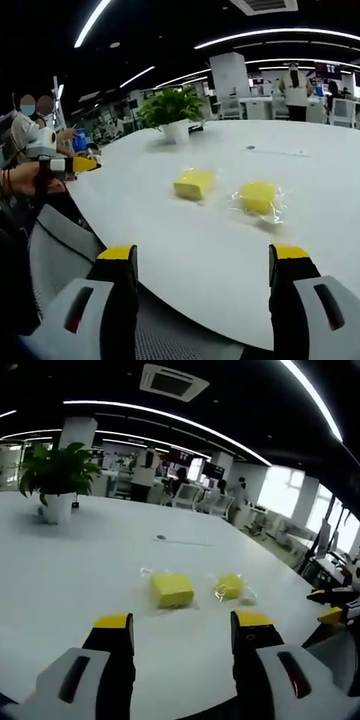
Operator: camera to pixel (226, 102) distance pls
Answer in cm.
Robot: 328.9
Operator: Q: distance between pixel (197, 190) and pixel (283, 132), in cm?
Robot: 64.6
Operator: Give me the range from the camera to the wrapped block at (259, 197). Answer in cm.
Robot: 28.9
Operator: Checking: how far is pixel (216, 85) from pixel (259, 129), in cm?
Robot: 528.6
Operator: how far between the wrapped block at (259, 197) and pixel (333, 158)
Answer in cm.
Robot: 40.1
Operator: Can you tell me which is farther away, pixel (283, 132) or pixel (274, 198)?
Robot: pixel (283, 132)
